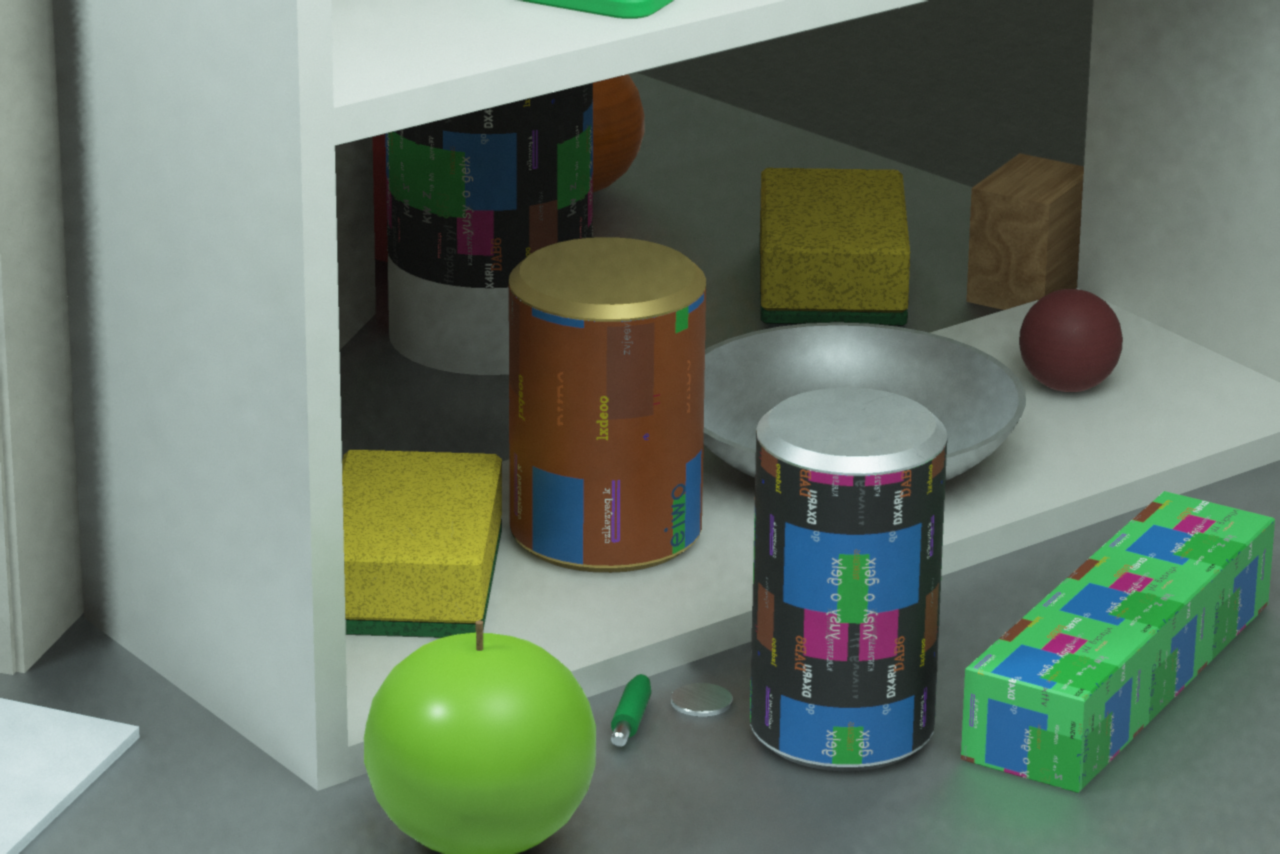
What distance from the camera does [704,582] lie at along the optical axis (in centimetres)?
158.5

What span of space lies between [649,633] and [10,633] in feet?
0.765

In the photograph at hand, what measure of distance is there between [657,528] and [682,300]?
9.0cm

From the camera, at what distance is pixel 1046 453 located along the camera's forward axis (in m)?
1.693

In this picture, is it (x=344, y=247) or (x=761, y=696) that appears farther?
(x=344, y=247)

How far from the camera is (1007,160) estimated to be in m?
4.501

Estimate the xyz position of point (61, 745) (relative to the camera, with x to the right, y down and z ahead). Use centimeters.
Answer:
(-20.4, 11.2, 148.3)

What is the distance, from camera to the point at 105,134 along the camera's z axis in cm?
147.3

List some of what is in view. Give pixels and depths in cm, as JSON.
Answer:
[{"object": "sponge", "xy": [419, 541], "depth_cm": 154.1}]

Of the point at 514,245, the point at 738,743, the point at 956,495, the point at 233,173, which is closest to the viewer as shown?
the point at 233,173

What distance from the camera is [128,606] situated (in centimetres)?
154.9

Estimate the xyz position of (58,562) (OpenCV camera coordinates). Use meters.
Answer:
(-0.215, 0.050, 1.557)

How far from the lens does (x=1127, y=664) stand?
1.481 meters

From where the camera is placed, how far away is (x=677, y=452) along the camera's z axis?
62.16 inches

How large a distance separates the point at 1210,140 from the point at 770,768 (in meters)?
0.412

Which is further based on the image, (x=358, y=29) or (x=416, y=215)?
(x=416, y=215)

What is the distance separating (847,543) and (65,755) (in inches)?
11.23

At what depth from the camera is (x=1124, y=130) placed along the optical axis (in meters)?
1.799
